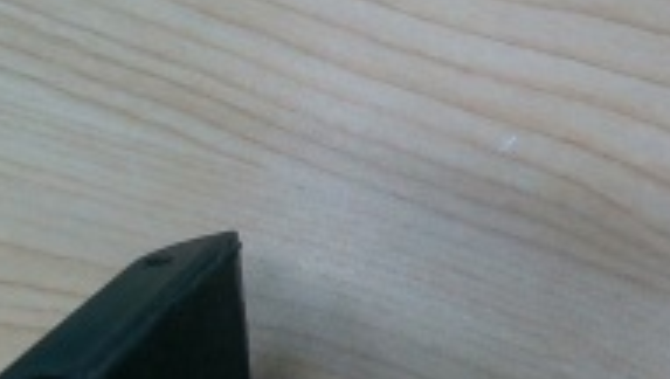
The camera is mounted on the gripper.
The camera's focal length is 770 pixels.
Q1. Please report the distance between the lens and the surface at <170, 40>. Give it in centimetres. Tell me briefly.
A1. The surface at <170, 40> sits 14.0 centimetres from the camera.

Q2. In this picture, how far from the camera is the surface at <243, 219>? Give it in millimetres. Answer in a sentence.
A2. Measured from the camera, the surface at <243, 219> is 119 millimetres away.

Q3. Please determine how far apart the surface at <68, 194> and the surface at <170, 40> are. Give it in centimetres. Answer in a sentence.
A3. The direct distance between the surface at <68, 194> and the surface at <170, 40> works out to 3.2 centimetres.

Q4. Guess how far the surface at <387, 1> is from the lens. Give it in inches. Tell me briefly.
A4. The surface at <387, 1> is at a depth of 5.4 inches.

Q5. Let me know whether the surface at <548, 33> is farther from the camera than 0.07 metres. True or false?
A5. True

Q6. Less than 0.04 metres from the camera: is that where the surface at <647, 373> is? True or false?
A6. False

